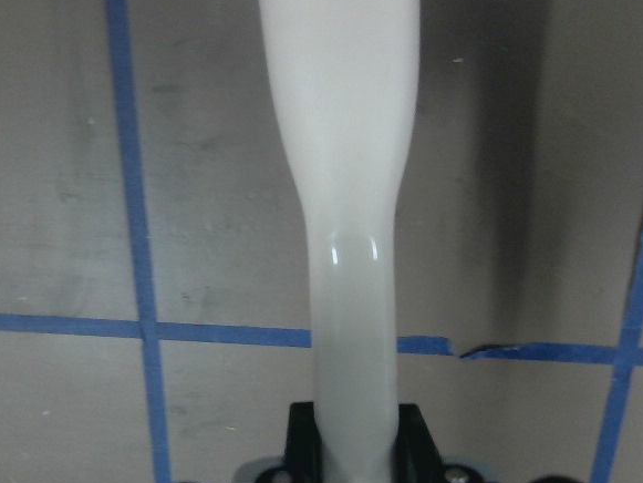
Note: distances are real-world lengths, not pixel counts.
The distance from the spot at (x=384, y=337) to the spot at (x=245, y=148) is 135 millimeters.
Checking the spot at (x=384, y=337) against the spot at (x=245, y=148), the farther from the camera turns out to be the spot at (x=245, y=148).
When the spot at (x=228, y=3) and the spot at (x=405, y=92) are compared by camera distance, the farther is the spot at (x=228, y=3).
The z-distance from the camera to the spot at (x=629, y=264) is 236 millimeters.
